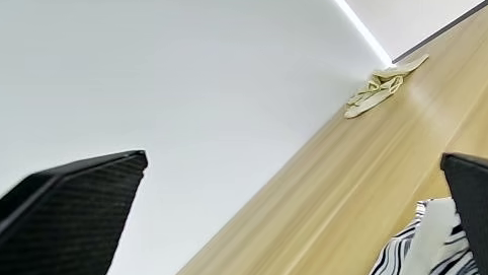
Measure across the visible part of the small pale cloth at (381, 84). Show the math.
Actual size ≈ 24.8 cm
Edge pixels: (347, 107), (425, 55)
Apparent size = sqrt((425 - 347)^2 + (107 - 55)^2) = 94 px
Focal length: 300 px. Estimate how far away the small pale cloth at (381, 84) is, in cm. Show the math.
Depth = focal length * actual size / apparent size = 300 * 24.8 / 94 = 79.1 cm
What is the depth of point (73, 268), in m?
0.063
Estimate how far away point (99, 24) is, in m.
0.726
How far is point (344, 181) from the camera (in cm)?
49.0
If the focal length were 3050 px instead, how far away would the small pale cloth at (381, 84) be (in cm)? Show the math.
Depth = focal length * actual size / apparent size = 3050 * 24.8 / 94 = 804.7 cm
